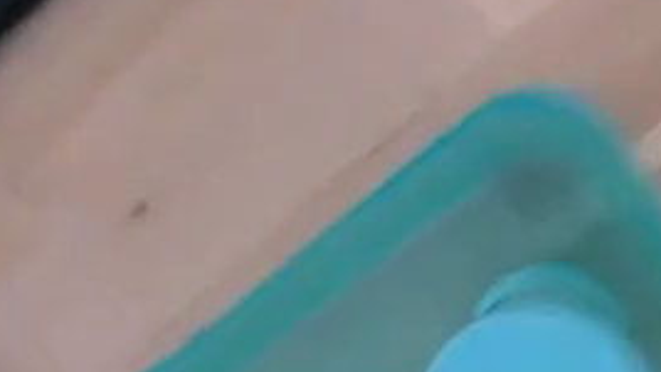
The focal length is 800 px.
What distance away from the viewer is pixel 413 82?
0.800ft

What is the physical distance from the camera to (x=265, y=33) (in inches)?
10.11

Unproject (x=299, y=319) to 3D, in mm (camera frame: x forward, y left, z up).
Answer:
(252, 9, -42)

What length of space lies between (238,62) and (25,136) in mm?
73

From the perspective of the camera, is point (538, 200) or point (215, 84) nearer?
point (538, 200)

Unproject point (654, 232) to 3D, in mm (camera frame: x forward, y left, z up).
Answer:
(223, -95, -13)

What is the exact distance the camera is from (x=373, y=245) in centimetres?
24.6

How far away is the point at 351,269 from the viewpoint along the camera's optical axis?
0.814 feet

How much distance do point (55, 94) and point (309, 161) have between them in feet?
0.276

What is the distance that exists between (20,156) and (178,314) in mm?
71

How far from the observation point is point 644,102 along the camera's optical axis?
0.225m

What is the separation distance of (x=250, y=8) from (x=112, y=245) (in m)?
0.086

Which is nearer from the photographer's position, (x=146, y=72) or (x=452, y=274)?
(x=452, y=274)

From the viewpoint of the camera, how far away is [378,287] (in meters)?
0.246

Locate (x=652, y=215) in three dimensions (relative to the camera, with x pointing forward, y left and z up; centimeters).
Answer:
(22.3, -9.4, -0.8)

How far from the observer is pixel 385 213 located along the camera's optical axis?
0.803ft

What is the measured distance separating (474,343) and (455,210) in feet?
0.340

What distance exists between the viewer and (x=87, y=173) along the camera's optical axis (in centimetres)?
27.2

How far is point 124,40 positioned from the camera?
269 millimetres

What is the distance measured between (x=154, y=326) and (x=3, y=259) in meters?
0.054
